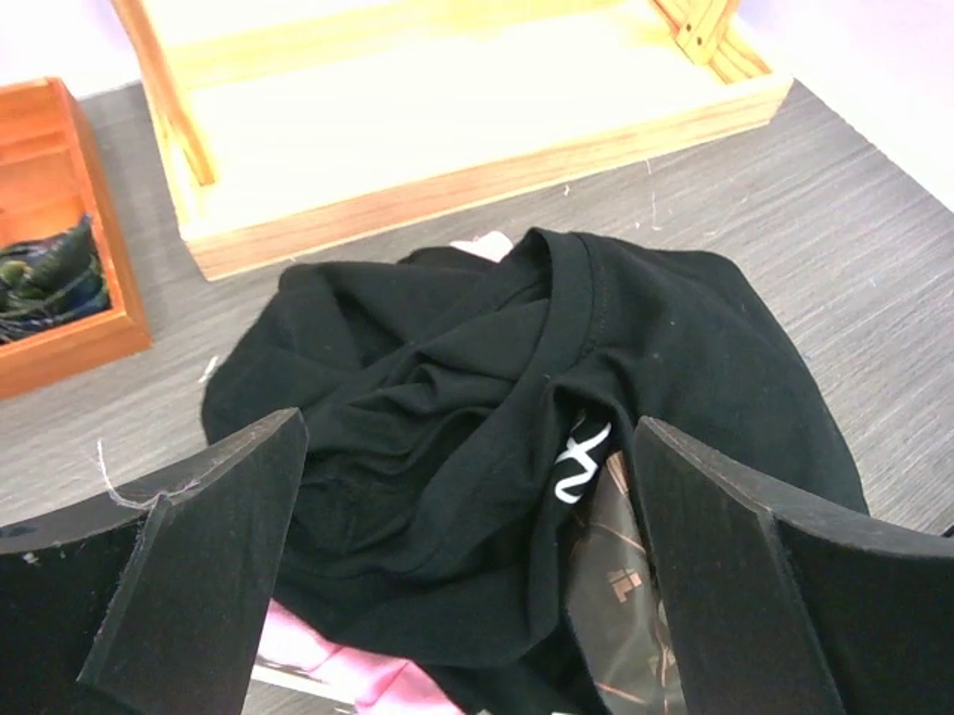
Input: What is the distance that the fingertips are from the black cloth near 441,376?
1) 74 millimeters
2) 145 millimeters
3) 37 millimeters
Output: 1) 74 millimeters
